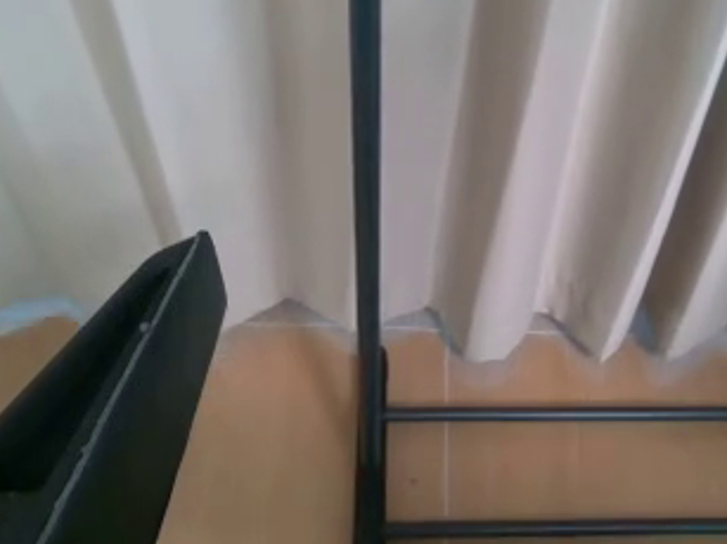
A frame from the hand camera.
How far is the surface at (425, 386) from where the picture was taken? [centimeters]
107.7
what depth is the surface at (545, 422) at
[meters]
1.025
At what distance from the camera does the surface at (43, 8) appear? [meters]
0.829
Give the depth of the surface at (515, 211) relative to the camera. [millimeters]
861
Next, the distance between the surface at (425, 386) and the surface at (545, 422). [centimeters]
17.2
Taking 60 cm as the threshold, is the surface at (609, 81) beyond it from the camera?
Yes
